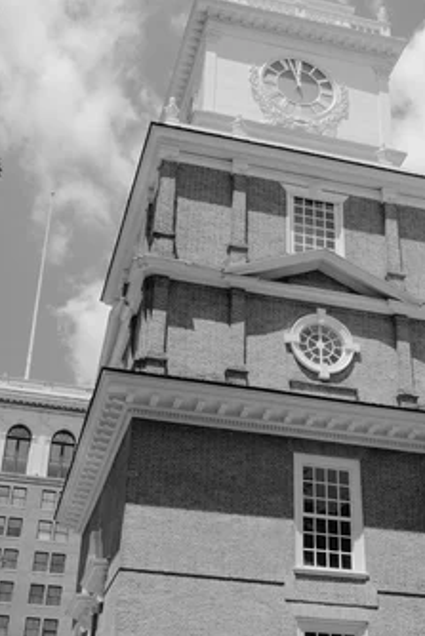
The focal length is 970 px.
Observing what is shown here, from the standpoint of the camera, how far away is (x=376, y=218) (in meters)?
25.2

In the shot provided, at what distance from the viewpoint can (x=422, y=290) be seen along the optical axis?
2448 cm

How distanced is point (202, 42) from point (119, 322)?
335 inches

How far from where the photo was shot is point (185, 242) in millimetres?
23452

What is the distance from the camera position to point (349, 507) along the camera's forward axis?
2107 centimetres

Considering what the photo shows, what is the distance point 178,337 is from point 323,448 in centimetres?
407

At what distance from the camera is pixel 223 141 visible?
24.5 m

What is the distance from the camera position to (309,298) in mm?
23258

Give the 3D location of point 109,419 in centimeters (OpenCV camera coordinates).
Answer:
(-223, 221, 2130)

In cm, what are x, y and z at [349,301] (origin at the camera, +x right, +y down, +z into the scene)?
(333, -39, 2343)

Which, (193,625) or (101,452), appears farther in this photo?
(101,452)

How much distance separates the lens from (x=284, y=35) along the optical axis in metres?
28.2

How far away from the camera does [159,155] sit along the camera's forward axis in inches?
958

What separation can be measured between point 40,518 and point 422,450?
179 ft

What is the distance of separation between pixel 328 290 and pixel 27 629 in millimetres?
52212

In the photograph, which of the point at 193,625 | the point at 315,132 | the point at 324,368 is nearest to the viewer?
the point at 193,625

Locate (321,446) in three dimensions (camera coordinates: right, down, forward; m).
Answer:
(2.39, 2.82, 21.28)

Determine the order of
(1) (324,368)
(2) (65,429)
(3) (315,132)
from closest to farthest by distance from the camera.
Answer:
(1) (324,368) → (3) (315,132) → (2) (65,429)

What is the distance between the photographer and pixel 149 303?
22.3 metres

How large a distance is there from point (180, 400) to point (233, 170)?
6.99 meters

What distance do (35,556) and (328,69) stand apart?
51599 millimetres

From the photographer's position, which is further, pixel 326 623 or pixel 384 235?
pixel 384 235

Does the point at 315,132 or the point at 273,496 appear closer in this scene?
the point at 273,496
